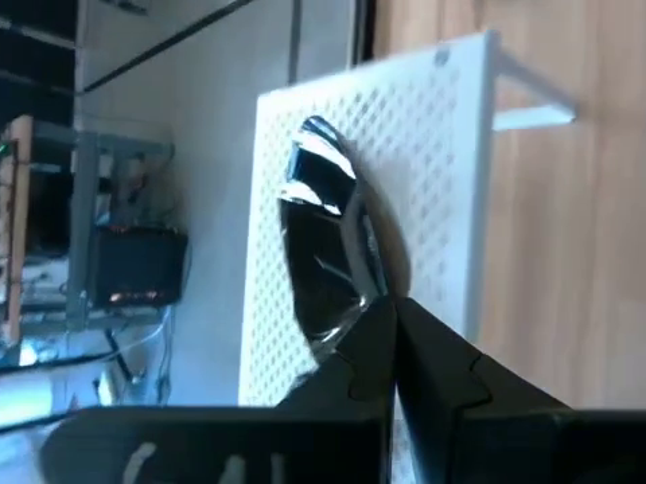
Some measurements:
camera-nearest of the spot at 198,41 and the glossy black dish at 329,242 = glossy black dish at 329,242
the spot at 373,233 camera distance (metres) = 0.288
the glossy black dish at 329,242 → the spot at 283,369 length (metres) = 0.128
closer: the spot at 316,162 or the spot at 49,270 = spot at 316,162
